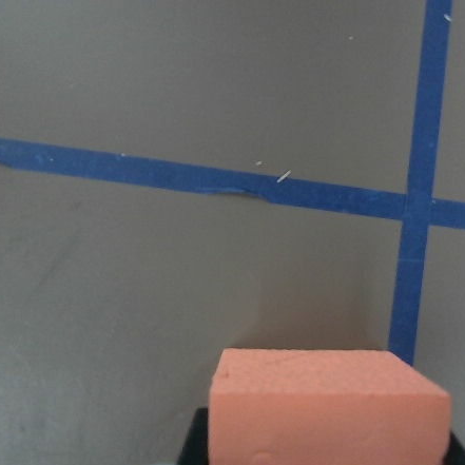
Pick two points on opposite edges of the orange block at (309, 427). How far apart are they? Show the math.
True span ≈ 5.7 cm
Edge pixels: (209, 427), (448, 427)
Apparent span = 448 − 209 = 239 px
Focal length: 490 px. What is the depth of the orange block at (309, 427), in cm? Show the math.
Depth = focal length × true span / apparent span = 490 × 5.7 / 239 = 11.7 cm
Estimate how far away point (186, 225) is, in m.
0.172
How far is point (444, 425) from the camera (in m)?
0.117
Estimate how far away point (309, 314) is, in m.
0.174
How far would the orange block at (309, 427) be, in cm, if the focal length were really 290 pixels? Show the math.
Depth = focal length × true span / apparent span = 290 × 5.7 / 239 = 6.9 cm
